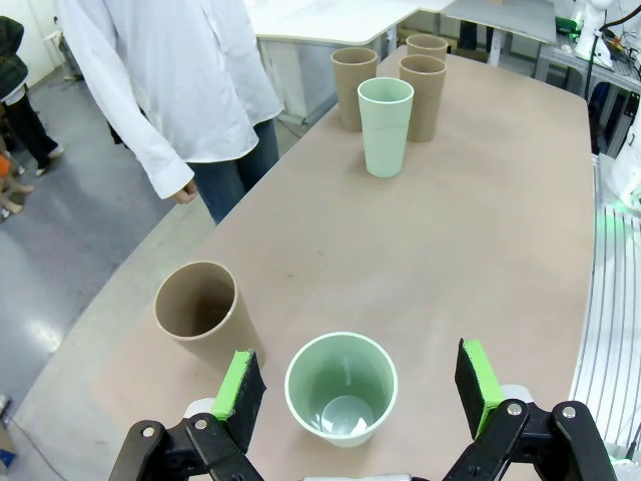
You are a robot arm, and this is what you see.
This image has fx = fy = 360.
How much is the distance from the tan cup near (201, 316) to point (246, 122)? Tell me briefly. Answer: Point (246, 122) lies at a distance from the tan cup near (201, 316) of about 55.3 cm.
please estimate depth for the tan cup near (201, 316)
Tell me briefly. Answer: The z-distance from the camera to the tan cup near (201, 316) is 40.1 cm.
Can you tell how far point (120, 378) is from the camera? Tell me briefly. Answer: Along the camera's viewing axis, point (120, 378) is 44.3 cm out.
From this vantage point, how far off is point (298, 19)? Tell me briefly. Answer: In this image, the depth of point (298, 19) is roughly 129.3 cm.
